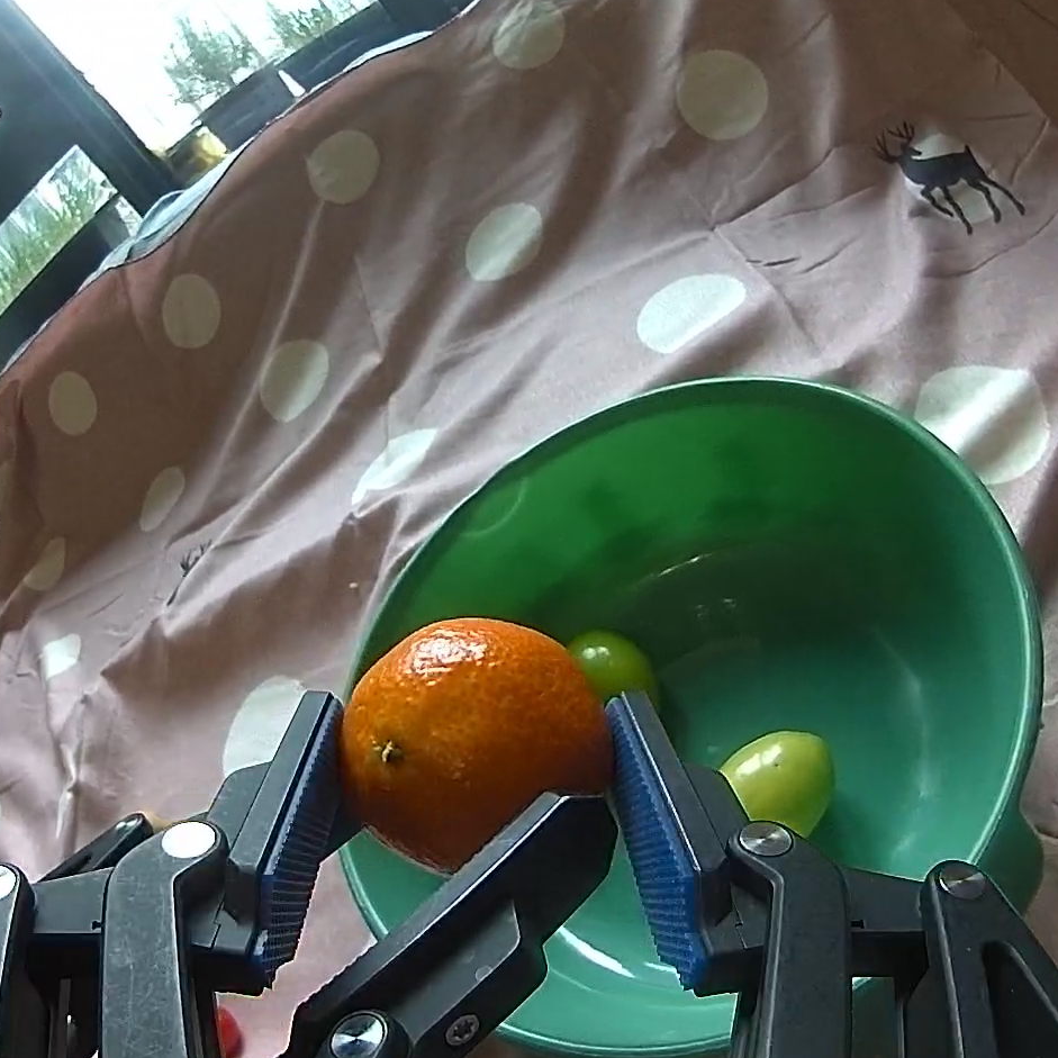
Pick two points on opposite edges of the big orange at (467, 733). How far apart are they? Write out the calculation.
Real size ≈ 4.4 cm
Opposite edges: (346, 798), (584, 672)
Size in pixels = √((584 - 346)² + (798 - 672)²) = 269 px
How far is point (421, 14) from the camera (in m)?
0.952
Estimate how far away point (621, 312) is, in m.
0.405
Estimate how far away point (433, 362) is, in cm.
47.9
